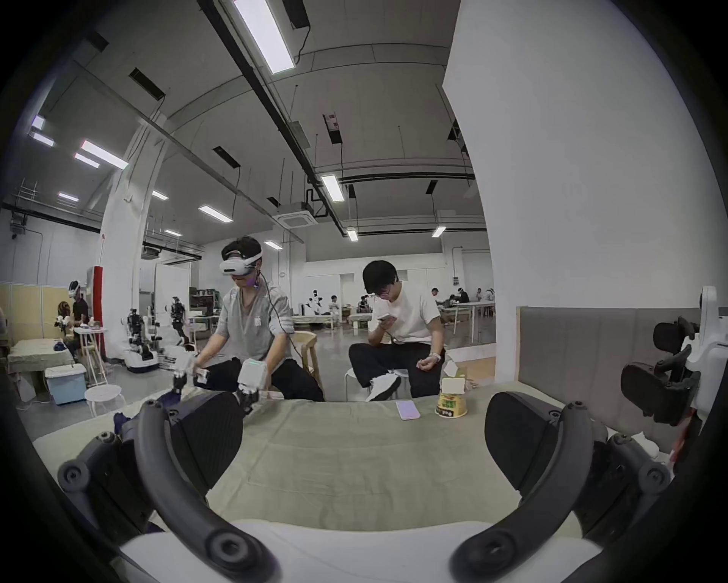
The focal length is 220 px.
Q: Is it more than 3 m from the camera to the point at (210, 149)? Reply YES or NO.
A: YES
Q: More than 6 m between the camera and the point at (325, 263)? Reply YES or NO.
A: YES
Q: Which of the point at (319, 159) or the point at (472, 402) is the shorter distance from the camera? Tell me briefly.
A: Looks like the point at (472, 402).
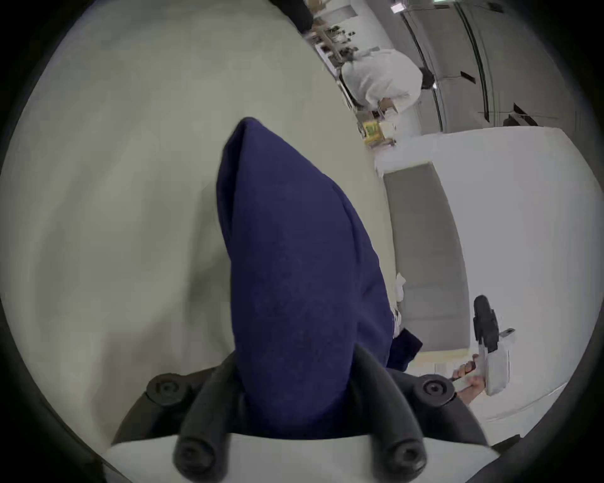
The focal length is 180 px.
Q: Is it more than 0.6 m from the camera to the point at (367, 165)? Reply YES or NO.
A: YES
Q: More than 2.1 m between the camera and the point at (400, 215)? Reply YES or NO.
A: NO
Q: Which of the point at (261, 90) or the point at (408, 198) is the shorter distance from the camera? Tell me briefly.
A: Looks like the point at (261, 90).
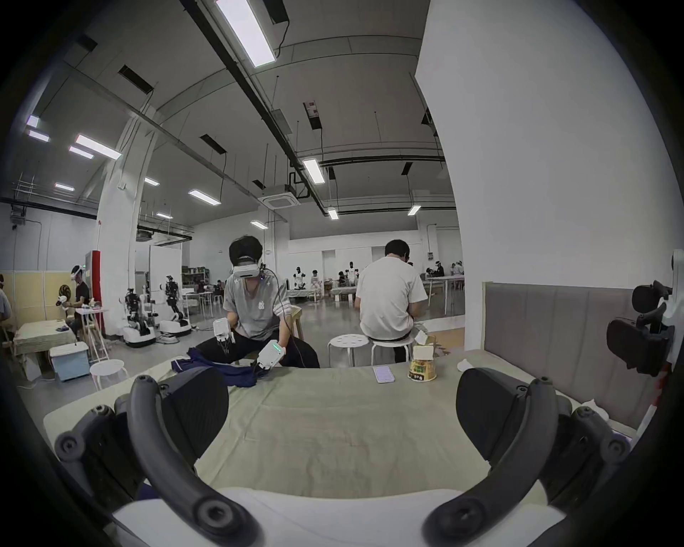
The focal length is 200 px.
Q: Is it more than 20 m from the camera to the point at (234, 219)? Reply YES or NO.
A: NO
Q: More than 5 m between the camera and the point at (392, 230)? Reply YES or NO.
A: YES
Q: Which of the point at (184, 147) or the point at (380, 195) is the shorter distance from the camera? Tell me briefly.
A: Looks like the point at (184, 147).
